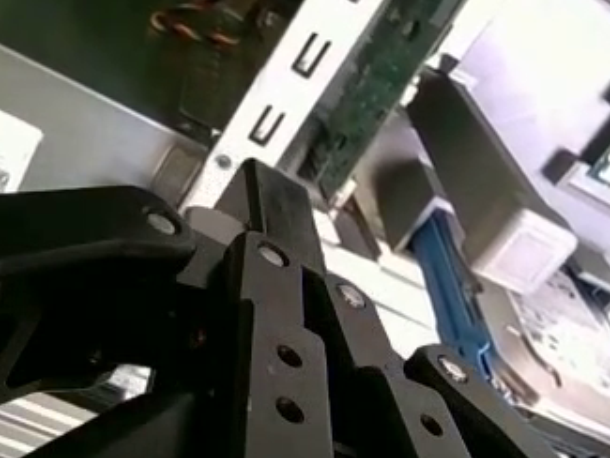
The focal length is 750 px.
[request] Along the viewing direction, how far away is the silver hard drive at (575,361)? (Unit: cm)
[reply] 32.9 centimeters.
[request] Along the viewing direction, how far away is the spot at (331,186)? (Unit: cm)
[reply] 31.3 centimeters.
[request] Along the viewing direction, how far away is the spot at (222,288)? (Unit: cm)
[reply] 11.2 centimeters.
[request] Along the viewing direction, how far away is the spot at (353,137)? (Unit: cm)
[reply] 31.2 centimeters.
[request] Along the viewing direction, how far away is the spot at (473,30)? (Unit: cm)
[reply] 28.3 centimeters.
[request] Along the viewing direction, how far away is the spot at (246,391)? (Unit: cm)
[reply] 8.1 centimeters.
